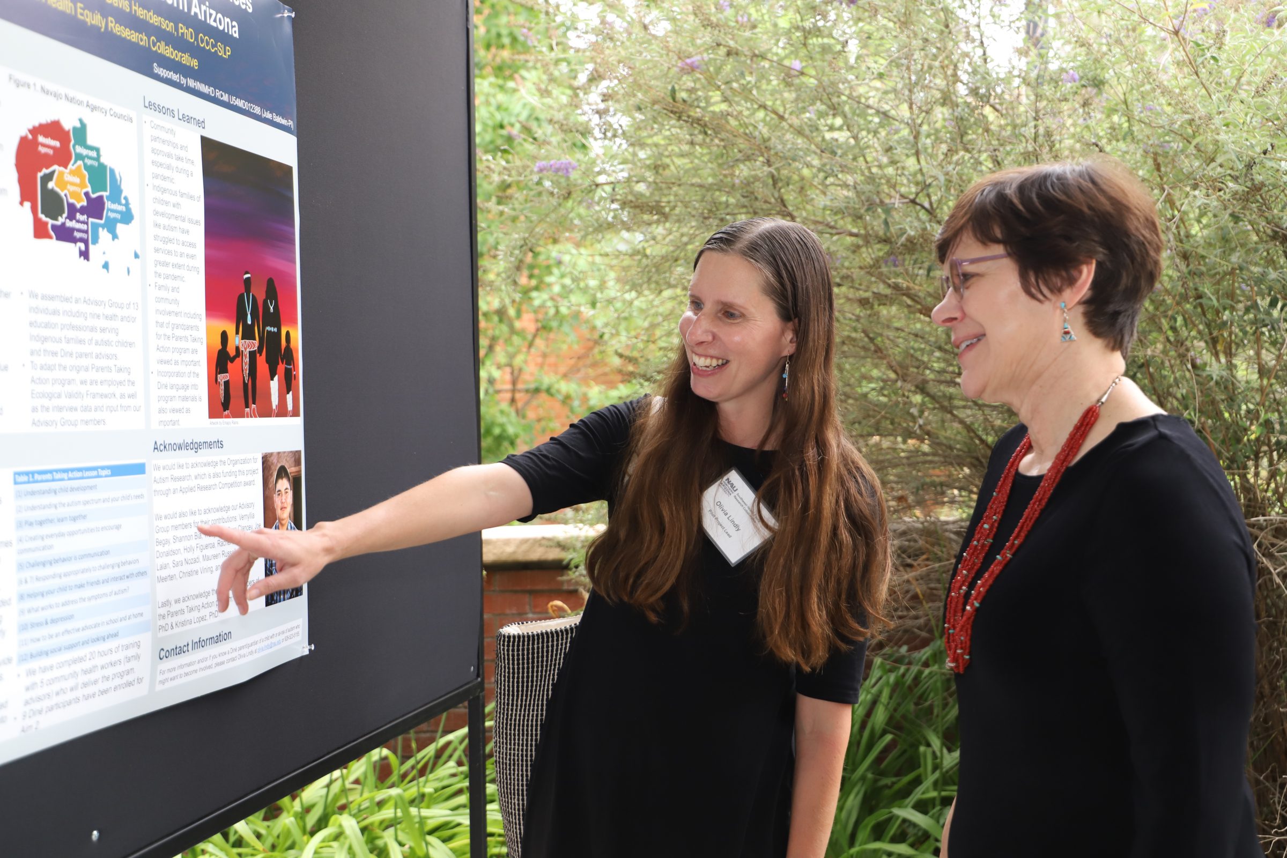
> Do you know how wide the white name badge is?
My estimate is 0.1 m.
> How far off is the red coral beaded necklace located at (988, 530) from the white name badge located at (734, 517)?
approx 0.3 m
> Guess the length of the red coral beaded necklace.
Maybe 0.3 m.
